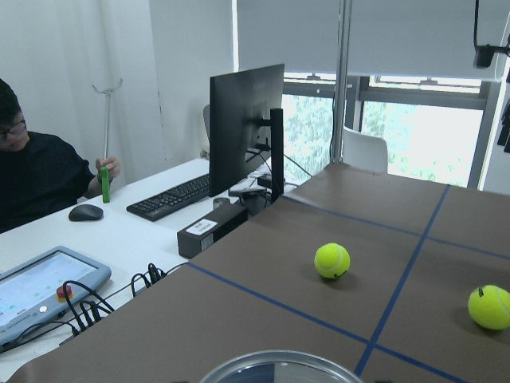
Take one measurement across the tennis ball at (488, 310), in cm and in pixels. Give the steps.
Real span ≈ 6.6 cm
Endpoints: (488, 285), (488, 328)
Span in the image = 328 - 285 = 43 px
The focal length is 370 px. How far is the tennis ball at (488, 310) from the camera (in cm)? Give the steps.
Distance from the camera = focal length · real span / span in the image = 370 · 6.6 / 43 = 56.8 cm
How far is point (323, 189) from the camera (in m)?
1.09
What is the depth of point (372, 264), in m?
0.75
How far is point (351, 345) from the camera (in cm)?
56.4
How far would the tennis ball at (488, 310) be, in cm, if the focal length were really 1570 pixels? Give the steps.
Distance from the camera = focal length · real span / span in the image = 1570 · 6.6 / 43 = 241.0 cm
